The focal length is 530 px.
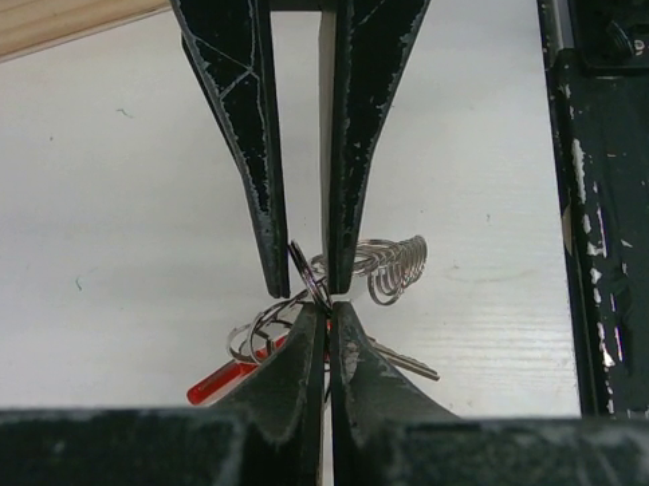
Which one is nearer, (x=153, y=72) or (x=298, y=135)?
(x=298, y=135)

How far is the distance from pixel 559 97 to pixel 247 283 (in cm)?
24.6

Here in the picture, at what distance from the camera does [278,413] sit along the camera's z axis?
0.244 feet

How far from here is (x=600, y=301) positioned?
0.969 ft

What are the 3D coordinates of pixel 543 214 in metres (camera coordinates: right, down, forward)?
(0.136, -0.017, 0.322)

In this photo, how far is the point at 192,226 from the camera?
347 mm

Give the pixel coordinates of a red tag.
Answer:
(227,383)

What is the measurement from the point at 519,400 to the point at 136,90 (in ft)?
1.126

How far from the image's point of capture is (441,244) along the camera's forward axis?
0.322 meters

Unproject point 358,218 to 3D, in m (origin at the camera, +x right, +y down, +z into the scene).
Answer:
(0.008, -0.005, 0.118)

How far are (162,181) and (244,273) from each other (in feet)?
0.310

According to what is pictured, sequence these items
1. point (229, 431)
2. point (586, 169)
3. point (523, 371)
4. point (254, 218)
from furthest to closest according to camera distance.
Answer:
point (586, 169) > point (523, 371) > point (254, 218) > point (229, 431)

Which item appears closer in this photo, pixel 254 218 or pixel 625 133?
pixel 254 218

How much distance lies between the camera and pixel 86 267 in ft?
1.132

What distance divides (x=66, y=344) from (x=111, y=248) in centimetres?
6.7

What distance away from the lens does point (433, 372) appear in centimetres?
29.1

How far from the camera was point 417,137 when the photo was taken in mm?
355

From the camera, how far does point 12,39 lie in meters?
0.416
